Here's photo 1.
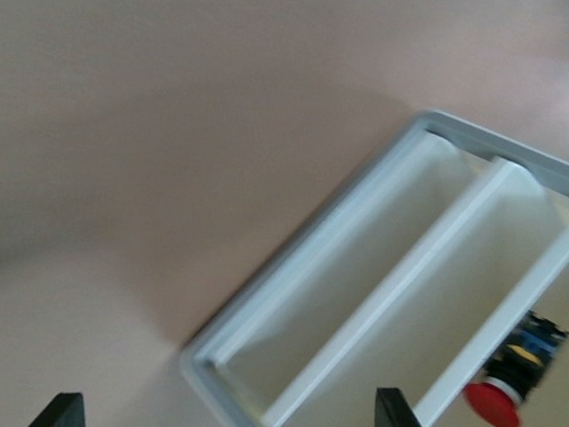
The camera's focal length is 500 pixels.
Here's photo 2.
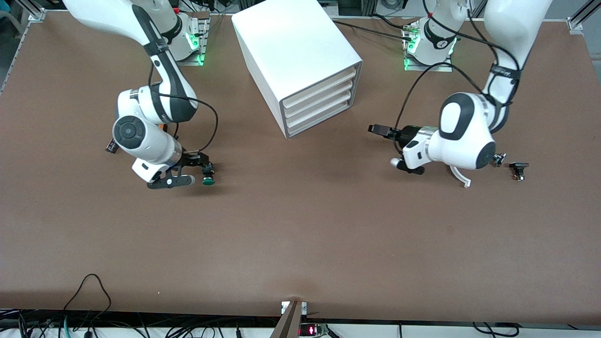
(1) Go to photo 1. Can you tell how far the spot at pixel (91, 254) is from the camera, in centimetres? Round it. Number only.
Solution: 27
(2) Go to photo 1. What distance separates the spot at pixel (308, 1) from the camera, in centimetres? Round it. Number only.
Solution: 28
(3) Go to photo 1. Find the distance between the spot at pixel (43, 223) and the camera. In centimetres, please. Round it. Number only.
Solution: 24
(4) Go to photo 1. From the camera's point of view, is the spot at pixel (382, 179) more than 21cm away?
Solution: Yes.
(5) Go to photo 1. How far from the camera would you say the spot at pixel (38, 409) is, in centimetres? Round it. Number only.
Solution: 30
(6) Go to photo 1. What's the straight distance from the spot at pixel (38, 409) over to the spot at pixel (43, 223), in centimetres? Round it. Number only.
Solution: 14
